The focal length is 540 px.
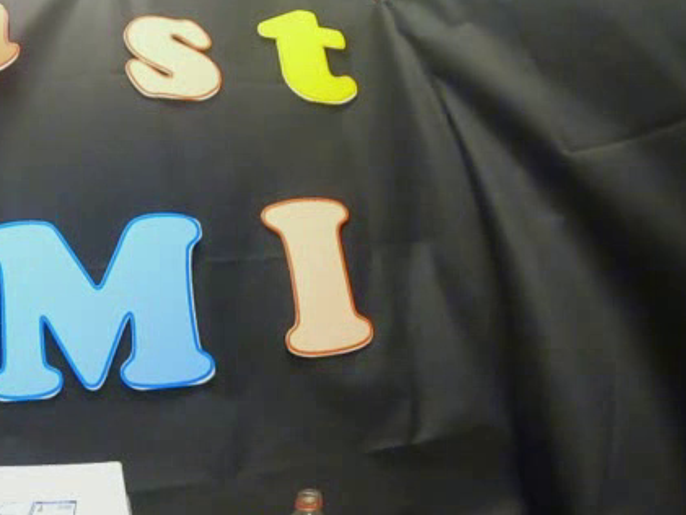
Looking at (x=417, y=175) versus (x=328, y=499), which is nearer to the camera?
(x=328, y=499)

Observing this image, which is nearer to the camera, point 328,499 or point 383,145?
point 328,499

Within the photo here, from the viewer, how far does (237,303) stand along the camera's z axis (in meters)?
0.796

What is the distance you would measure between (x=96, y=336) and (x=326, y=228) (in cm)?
44.1

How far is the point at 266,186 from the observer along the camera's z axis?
883mm

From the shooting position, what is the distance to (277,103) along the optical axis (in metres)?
0.953

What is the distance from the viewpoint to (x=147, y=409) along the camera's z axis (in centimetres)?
68.2

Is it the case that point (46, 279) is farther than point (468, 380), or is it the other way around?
point (468, 380)

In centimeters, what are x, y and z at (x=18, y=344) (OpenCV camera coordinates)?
(-44.2, 13.6, 60.7)

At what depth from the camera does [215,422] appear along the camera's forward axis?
2.392ft

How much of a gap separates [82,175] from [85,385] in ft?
1.218

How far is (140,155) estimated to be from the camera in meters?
0.787

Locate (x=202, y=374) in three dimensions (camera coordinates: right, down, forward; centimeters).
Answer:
(-20.3, 19.6, 73.5)

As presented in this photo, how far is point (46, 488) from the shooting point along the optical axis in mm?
435

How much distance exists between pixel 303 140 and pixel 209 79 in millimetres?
213

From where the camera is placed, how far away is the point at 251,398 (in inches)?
30.22

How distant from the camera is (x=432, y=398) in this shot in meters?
0.905

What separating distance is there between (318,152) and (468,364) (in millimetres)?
504

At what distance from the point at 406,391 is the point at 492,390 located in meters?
0.178

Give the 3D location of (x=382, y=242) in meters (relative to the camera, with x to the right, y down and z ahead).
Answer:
(0.073, -0.032, 0.965)

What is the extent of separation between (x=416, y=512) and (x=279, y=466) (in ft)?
0.990
